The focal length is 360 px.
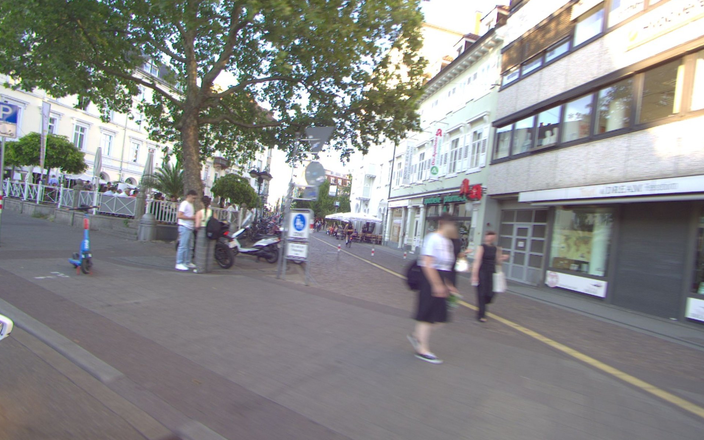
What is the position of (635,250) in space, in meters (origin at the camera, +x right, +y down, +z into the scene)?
(8.20, 0.86, 10.47)

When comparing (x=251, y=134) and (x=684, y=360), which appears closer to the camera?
(x=684, y=360)

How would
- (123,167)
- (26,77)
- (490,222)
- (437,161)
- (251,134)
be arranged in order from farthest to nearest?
(123,167)
(437,161)
(251,134)
(490,222)
(26,77)

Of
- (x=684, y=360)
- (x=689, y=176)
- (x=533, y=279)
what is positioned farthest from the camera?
(x=533, y=279)

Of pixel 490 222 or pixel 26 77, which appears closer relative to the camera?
pixel 26 77

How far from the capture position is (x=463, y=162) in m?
20.4

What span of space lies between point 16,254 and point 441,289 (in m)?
8.97

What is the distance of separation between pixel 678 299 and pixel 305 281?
9487mm

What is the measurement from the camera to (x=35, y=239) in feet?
33.6

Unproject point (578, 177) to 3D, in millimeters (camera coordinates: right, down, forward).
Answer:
(7488, -1342, 12033)

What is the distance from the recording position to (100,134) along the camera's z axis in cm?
3912

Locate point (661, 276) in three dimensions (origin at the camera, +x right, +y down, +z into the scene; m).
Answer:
(8.30, 1.46, 9.67)

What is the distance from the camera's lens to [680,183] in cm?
840

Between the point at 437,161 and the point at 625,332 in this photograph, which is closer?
the point at 625,332

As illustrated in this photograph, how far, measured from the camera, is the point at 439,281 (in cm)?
427

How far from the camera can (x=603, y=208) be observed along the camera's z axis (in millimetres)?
11558

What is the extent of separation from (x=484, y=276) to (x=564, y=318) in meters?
2.82

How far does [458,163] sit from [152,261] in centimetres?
1678

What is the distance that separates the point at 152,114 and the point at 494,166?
16259 mm

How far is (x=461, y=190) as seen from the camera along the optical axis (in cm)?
1765

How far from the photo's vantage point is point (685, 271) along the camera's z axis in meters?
9.05

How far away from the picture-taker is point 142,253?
32.5ft

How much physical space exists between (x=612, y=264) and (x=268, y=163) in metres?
68.3
